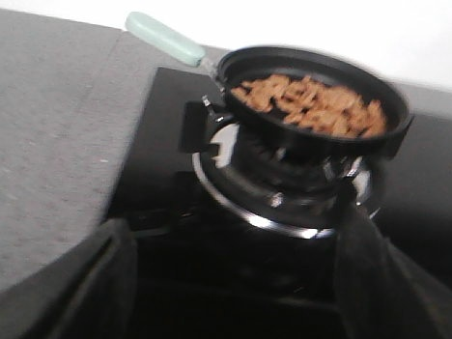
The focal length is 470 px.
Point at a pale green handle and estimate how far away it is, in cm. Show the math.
Position in the image: (141, 24)
Opposite edges: (128, 18), (202, 59)
Span in the image = sqrt((202 - 128)^2 + (59 - 18)^2) = 85 px
Real span: about 6.3 cm
Distance from the camera = focal length * real span / span in the image = 470 * 6.3 / 85 = 34.8 cm
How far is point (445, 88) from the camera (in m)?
0.707
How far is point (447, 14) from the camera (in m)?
0.644
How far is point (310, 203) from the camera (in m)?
0.390
